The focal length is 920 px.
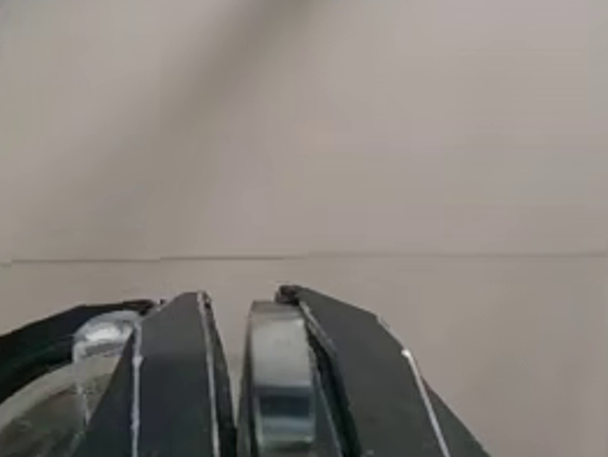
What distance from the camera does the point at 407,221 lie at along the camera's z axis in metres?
0.306

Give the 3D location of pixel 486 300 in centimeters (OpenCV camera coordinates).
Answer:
(5.1, 2.1, 27.4)

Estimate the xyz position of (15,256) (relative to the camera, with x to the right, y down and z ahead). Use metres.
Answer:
(-0.134, 0.013, 0.413)

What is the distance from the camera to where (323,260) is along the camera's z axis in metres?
0.315

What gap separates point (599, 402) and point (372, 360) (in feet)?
0.578

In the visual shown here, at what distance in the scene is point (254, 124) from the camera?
1.233 feet

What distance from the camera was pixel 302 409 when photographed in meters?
0.068

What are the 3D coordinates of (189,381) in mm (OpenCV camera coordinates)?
(-9, 13, 74)

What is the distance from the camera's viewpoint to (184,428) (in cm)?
7.0

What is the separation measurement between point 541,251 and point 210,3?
0.229 metres

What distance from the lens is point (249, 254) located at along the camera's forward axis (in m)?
0.334

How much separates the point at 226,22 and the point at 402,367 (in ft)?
1.195

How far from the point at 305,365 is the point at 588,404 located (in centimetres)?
18.4

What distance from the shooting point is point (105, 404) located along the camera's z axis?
0.234ft

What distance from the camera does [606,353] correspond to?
245 millimetres

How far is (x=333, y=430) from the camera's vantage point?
0.238 ft
